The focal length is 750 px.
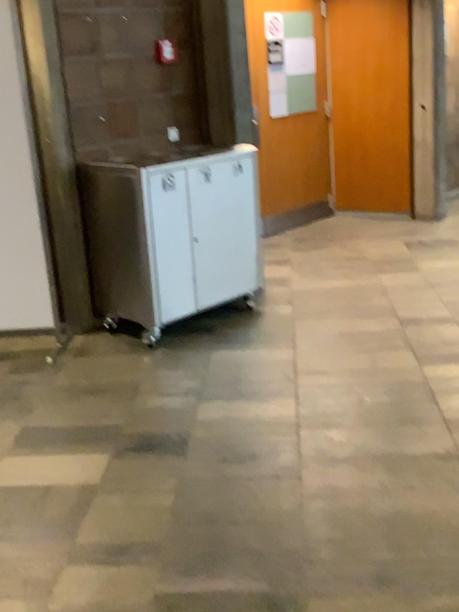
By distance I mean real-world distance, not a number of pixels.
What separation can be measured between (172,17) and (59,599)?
3505 millimetres

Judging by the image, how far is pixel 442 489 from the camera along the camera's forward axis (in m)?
2.70

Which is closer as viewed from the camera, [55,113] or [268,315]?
[55,113]

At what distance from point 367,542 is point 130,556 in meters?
0.76

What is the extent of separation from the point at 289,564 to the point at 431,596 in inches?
16.8

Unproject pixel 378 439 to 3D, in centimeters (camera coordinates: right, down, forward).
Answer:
(60, 53, 306)

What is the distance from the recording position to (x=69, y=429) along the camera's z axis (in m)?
3.34

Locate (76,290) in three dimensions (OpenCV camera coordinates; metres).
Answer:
(-0.91, -0.09, 4.50)

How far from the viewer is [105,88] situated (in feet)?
14.2

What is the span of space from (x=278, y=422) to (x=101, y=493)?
833mm

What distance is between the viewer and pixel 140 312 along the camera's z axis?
13.7ft

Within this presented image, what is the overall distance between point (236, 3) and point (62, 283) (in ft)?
6.73

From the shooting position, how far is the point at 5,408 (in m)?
3.60

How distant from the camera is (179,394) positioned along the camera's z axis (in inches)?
142

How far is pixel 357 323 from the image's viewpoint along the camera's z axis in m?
4.36

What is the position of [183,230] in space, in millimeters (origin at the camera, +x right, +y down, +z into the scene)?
(-257, -420, 4163)

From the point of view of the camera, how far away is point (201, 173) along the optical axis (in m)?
4.17

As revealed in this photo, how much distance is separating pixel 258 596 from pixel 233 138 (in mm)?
3244

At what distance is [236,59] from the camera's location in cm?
470
